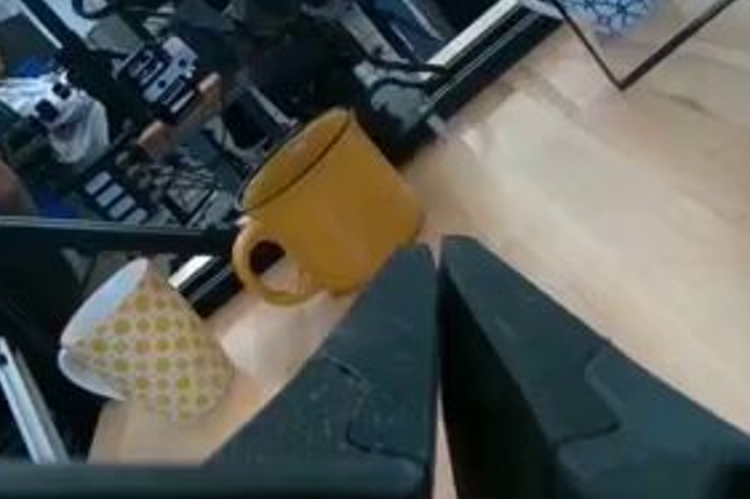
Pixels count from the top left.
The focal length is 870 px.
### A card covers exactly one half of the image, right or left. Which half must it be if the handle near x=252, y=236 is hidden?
Left.

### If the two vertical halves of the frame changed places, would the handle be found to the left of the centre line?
No.

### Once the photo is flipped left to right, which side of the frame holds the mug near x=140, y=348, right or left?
Right.

